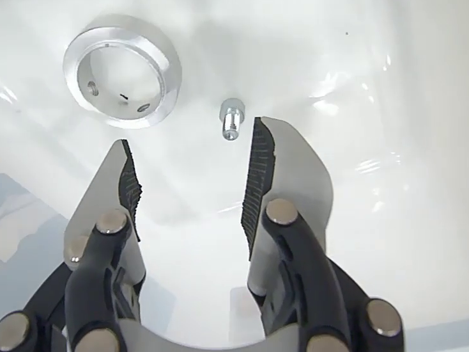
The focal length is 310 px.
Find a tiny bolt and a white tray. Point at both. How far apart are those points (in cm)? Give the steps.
Tiny bolt: pixel (230, 119), depth ≈ 14.6 cm
White tray: pixel (462, 75), depth ≈ 13.2 cm
Offset in the image plane ≈ 10.7 cm
Depth offset = 14.6 − 13.2 = 1.4 cm
Total distance = √(offset in the image plane² + depth offset²) = √(10.7² + 1.4²) = 10.8 cm
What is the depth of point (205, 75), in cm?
14.1
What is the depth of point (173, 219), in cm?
21.9
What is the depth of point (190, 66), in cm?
13.9
